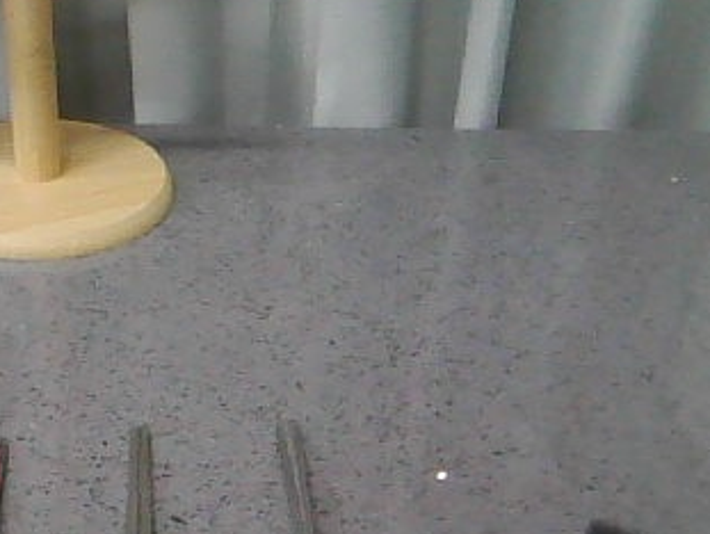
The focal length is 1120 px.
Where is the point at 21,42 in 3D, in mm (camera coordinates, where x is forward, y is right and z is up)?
(573, -171, 115)

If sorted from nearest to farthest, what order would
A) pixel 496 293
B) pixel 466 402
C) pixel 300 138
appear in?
pixel 466 402 → pixel 496 293 → pixel 300 138

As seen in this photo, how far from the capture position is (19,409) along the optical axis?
45.0 cm

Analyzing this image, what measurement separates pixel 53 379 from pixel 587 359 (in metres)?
0.239

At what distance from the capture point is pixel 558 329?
0.542 m

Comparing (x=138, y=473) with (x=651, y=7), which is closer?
(x=138, y=473)

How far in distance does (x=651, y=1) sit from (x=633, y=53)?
0.108ft

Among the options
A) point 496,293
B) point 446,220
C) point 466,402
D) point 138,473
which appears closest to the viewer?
point 138,473

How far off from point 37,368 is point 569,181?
1.142ft

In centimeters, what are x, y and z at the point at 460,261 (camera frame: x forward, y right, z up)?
(58.9, 5.4, 0.3)

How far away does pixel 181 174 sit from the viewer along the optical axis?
0.646m

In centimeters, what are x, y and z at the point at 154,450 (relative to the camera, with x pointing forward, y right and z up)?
(43.7, -7.9, -7.3)

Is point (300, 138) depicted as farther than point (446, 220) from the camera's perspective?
Yes

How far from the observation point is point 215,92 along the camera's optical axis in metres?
0.721

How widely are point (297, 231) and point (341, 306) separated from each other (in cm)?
7.5

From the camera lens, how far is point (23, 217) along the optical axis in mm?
564

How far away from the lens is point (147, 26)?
682 mm

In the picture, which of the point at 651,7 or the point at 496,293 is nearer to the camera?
the point at 496,293

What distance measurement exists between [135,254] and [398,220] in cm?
14.7

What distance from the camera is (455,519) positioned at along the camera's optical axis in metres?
0.422

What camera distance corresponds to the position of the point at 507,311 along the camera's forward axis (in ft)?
1.811

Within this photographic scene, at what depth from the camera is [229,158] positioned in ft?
2.205

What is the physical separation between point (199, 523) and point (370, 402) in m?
0.104
